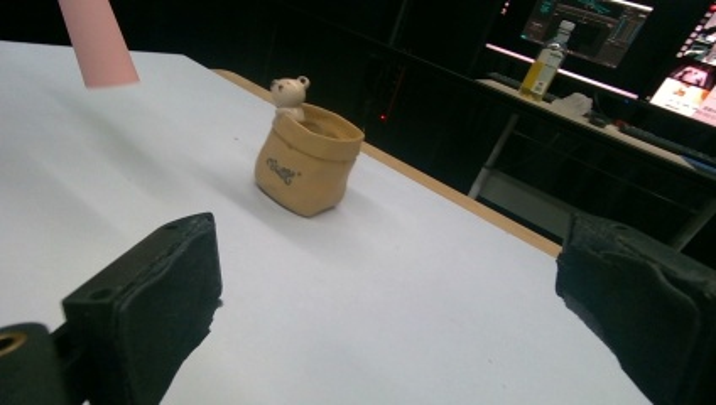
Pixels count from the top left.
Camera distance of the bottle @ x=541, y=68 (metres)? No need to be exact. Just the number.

1.19

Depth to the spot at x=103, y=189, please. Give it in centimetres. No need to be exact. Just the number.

27

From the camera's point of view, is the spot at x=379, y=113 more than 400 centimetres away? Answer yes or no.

no

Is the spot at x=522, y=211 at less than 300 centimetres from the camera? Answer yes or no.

yes

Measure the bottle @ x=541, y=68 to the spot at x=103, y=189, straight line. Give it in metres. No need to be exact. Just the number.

1.29

